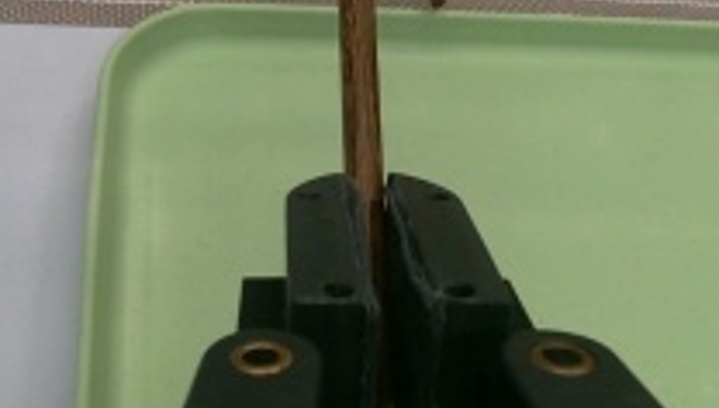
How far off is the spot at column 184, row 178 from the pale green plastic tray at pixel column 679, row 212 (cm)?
Approx. 14.7 cm
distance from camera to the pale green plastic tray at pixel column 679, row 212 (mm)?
Approx. 234 mm
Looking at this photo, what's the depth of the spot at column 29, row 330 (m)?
Approx. 0.171 m
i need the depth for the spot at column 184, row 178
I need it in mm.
Approx. 204 mm
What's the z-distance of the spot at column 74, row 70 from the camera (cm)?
Approx. 22.0 cm
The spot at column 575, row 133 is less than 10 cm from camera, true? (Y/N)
N
